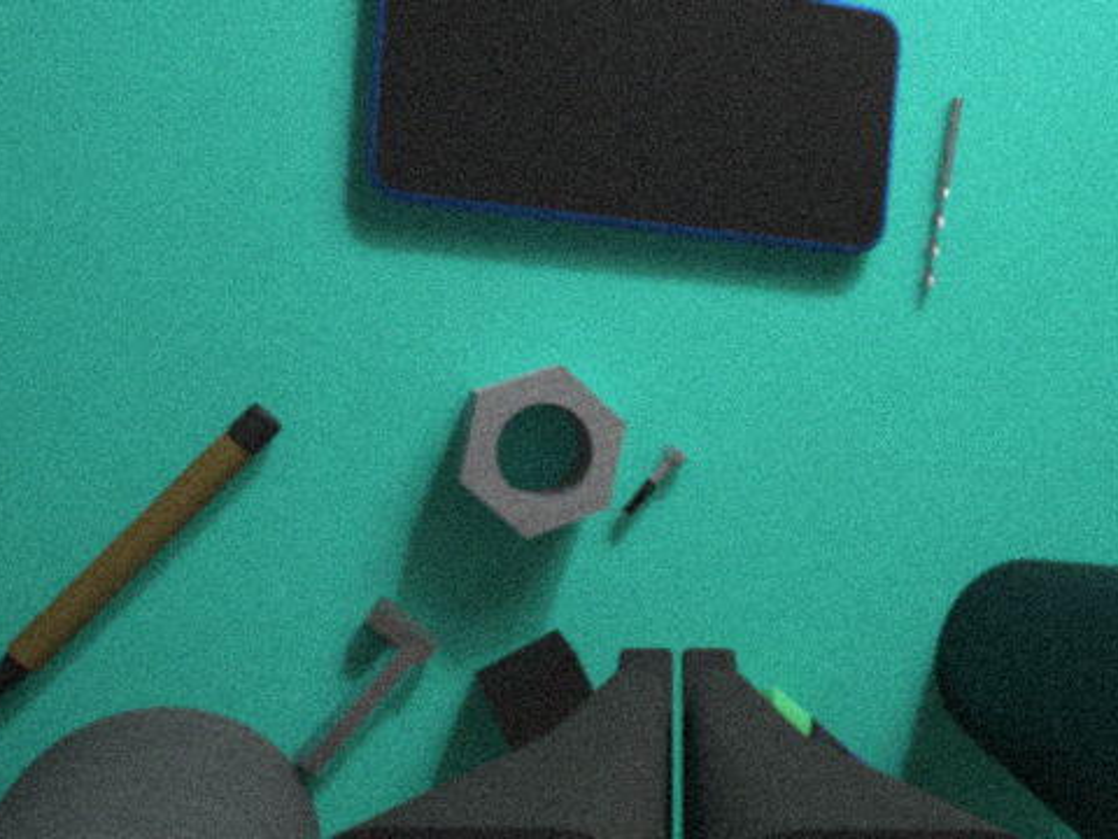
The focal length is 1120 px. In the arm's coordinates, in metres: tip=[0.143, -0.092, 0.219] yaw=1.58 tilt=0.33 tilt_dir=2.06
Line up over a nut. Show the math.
Nut: at (576, 483)
Spot straight below the gripper: (514, 543)
Error right in the picture: about 0.014 m
Error up in the picture: about 0.018 m
Picture right, in the arm's axes = (cos(yaw), sin(yaw)) = (cos(1.58), sin(1.58)) = (-0.009, 1.000)
Picture up, in the arm's axes = (-sin(yaw), cos(yaw)) = (-1.000, -0.009)
Move = error right * picture right + error up * picture up = 0.014 * (-0.009, 1.000) + 0.018 * (-1.000, -0.009) = (-0.018, 0.014) m
Goal = tip + move = (0.143, -0.092) + (-0.018, 0.014) = (0.125, -0.078) m
Length of the move = sqrt((-0.018)^2 + 0.014^2) = 0.023 m
Lined up before the move (within 0.02 m)? 0.023 >= 0.02, so no
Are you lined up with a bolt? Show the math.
Bolt: at (655, 478)
Spot straight below the gripper: (514, 543)
Error right in the picture: about 0.038 m
Error up in the picture: about 0.017 m
Picture right, in the arm's axes = (cos(yaw), sin(yaw)) = (cos(1.58), sin(1.58)) = (-0.009, 1.000)
Picture up, in the arm's axes = (-sin(yaw), cos(yaw)) = (-1.000, -0.009)
Move = error right * picture right + error up * picture up = 0.038 * (-0.009, 1.000) + 0.017 * (-1.000, -0.009) = (-0.017, 0.038) m
Goal = tip + move = (0.143, -0.092) + (-0.017, 0.038) = (0.126, -0.054) m
Length of the move = sqrt((-0.017)^2 + 0.038^2) = 0.042 m
Lined up (within 0.02 m)? 0.042 >= 0.02, so no
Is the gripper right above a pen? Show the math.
Pen: at (126, 555)
Spot straight below the gripper: (514, 543)
Error right in the picture: about -0.093 m
Error up in the picture: about 0.003 m
Picture right, in the arm's axes = (cos(yaw), sin(yaw)) = (cos(1.58), sin(1.58)) = (-0.009, 1.000)
Picture up, in the arm's axes = (-sin(yaw), cos(yaw)) = (-1.000, -0.009)
Move = error right * picture right + error up * picture up = -0.093 * (-0.009, 1.000) + 0.003 * (-1.000, -0.009) = (-0.002, -0.093) m
Goal = tip + move = (0.143, -0.092) + (-0.002, -0.093) = (0.141, -0.185) m
Length of the move = sqrt((-0.002)^2 + (-0.093)^2) = 0.093 m
Lined up (within 0.02 m)? 0.093 >= 0.02, so no
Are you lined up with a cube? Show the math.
Cube: at (534, 688)
Spot straight below the gripper: (514, 543)
Error right in the picture: about 0.002 m
Error up in the picture: about -0.032 m
Picture right, in the arm's axes = (cos(yaw), sin(yaw)) = (cos(1.58), sin(1.58)) = (-0.009, 1.000)
Picture up, in the arm's axes = (-sin(yaw), cos(yaw)) = (-1.000, -0.009)
Move = error right * picture right + error up * picture up = 0.002 * (-0.009, 1.000) + (-0.032) * (-1.000, -0.009) = (0.032, 0.002) m
Goal = tip + move = (0.143, -0.092) + (0.032, 0.002) = (0.175, -0.090) m
Length of the move = sqrt(0.032^2 + 0.002^2) = 0.032 m
Lined up (within 0.02 m)? 0.032 >= 0.02, so no
